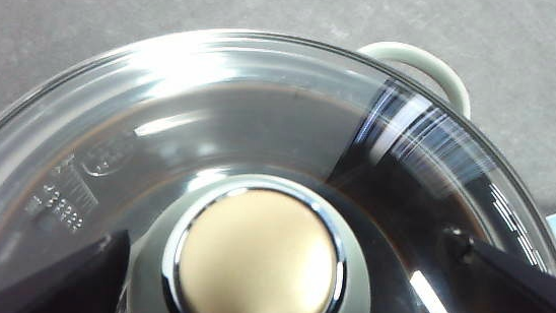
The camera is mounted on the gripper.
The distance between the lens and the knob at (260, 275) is 0.114 meters.
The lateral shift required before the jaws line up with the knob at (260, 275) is 0.006 meters to the left.
